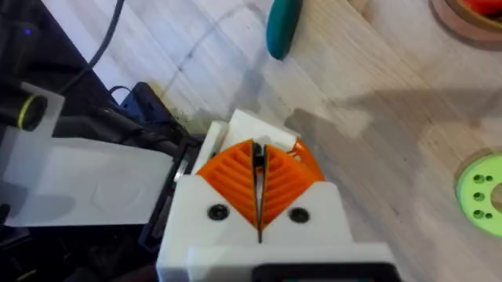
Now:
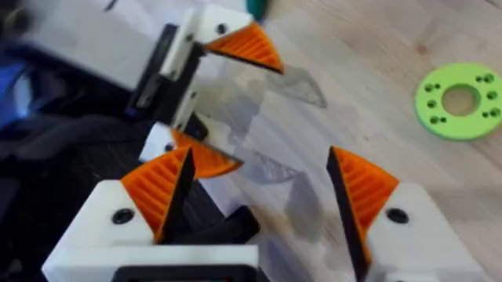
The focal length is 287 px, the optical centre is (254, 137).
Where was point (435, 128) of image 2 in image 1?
[479, 222]
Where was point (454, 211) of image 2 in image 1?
out of view
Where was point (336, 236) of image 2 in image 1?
out of view
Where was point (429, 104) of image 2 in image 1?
[475, 195]
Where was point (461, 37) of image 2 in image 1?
out of view
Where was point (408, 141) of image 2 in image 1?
[442, 223]
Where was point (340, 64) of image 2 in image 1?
[376, 126]
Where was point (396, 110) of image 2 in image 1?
[434, 189]
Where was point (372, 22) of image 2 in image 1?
[421, 81]
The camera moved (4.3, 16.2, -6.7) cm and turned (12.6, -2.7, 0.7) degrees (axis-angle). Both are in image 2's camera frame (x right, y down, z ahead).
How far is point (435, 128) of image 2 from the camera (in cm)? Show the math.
Match in image 1: (479, 222)
Lens distortion: small
Without the rotation = (479, 222) rotated by (-12.6, 2.7, -0.7) degrees = (527, 299)
Parallax in y = 299 - 128 = 171 px
Pixels from centre = 299 - 137 = 162 px
Depth = (focal length * move down - pixels from centre * move ahead) / parallax = (287 * 16.2 - 162 * (-6.7)) / 171 = (4649.4 - (-1085.4)) / 171 = 5734.8 / 171 = 33.5 cm
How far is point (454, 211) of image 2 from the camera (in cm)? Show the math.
Match in image 1: out of view, so can't triangulate
Estimated depth ~ 33.4 cm
